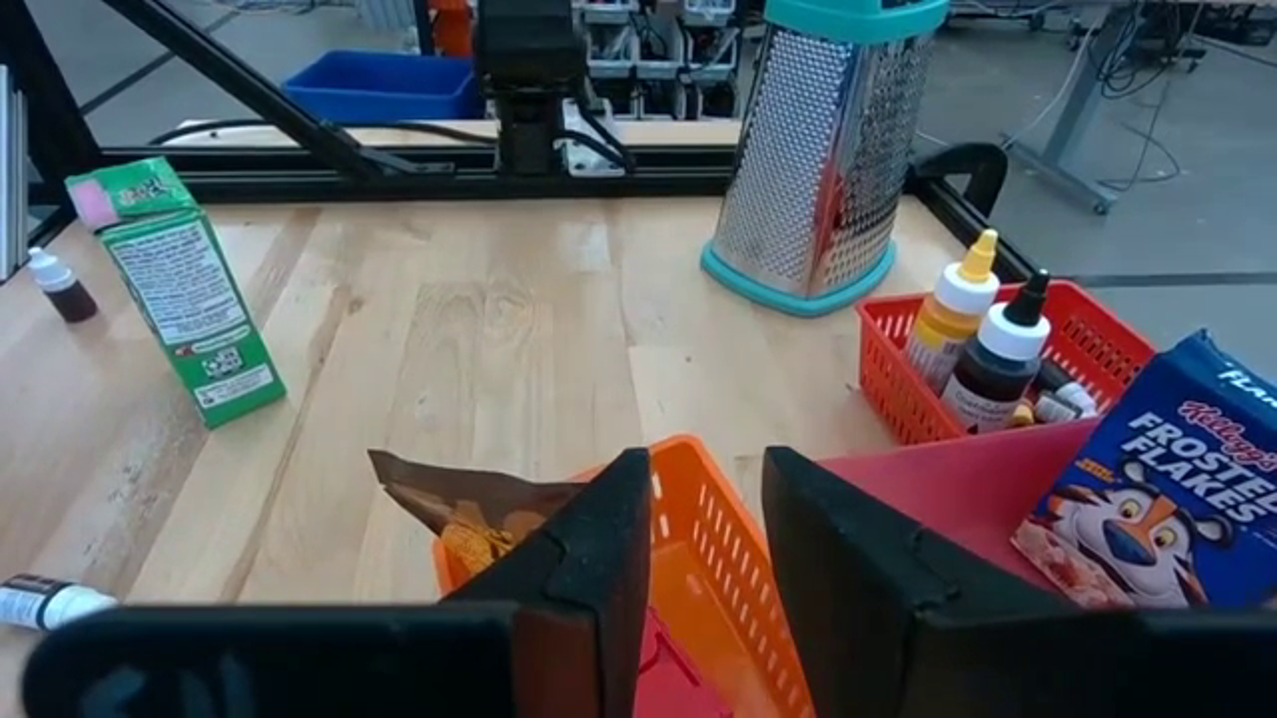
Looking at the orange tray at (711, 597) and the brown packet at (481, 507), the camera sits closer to the brown packet.
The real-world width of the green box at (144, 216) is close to 4.2 cm.
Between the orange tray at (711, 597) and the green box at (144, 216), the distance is 30.2 cm.
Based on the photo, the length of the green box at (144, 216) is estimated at 13.4 cm.
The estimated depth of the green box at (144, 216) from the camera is 28.4 cm.
